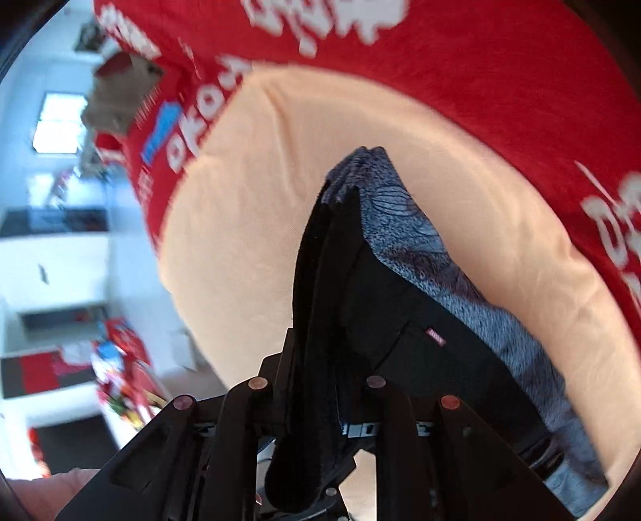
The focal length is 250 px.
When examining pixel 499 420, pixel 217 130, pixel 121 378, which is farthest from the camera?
pixel 121 378

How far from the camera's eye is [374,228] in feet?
0.527

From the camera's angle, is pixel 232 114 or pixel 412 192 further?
pixel 232 114

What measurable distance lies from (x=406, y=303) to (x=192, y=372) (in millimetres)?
1252

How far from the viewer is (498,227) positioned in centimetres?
17.1

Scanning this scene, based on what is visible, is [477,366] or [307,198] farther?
[307,198]

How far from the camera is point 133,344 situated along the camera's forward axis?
2.138m

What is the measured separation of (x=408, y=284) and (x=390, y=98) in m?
0.189

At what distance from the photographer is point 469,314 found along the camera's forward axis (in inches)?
6.37

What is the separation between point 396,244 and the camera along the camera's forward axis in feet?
0.530

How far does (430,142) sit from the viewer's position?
7.47 inches

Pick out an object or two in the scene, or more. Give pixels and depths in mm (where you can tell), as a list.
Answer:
- floor (192,384): 1027 mm
- cream cushion (261,192): 287 mm
- cardboard box (120,96)
- folded black fabric (321,301)

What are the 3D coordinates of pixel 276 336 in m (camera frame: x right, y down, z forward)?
(-0.047, 0.076, 0.287)

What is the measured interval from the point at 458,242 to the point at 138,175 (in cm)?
81.2

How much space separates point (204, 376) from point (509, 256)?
1266 mm

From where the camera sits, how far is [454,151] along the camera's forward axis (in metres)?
0.180

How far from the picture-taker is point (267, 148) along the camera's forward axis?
28.2cm

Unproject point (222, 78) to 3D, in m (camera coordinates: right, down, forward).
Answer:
(-0.185, -0.387, 0.351)
